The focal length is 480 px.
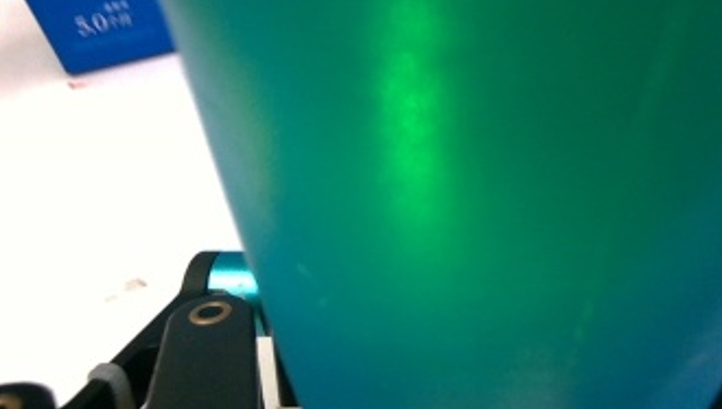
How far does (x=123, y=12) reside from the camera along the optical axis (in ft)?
1.007

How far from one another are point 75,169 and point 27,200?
1.00 inches

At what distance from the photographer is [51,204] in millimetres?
231

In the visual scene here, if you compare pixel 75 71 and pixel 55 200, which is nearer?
pixel 55 200

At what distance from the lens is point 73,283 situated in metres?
0.196

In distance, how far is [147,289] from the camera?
0.623 feet

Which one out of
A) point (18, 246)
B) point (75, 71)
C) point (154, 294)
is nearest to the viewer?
point (154, 294)

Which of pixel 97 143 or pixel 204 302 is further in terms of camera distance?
pixel 97 143

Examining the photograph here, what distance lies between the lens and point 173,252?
20.3 cm

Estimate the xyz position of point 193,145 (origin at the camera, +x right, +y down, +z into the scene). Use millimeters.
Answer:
(-87, -31, 255)

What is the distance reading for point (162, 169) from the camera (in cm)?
24.3

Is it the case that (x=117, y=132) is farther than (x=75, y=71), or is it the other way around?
(x=75, y=71)

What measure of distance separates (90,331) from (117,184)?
8.3 cm

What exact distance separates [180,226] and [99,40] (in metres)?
0.174

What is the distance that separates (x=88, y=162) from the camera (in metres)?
0.252

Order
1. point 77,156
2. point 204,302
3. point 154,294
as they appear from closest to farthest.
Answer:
point 204,302 < point 154,294 < point 77,156

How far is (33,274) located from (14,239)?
28 millimetres

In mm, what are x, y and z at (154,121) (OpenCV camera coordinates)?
(-116, -47, 275)

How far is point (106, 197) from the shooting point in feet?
0.759

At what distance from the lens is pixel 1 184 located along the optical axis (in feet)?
0.802

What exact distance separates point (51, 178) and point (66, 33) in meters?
0.112

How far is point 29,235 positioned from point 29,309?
4.4cm

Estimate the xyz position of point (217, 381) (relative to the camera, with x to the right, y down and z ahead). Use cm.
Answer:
(-1.9, 2.4, 6.6)
